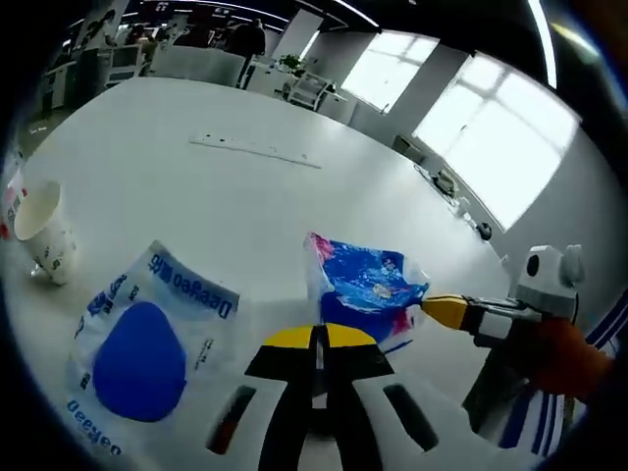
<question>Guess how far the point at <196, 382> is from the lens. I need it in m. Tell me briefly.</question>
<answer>0.105 m from the camera.</answer>
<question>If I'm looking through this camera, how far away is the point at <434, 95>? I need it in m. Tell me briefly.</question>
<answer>Depth: 2.050 m.</answer>
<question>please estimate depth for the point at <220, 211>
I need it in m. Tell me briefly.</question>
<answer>Roughly 0.240 m.</answer>
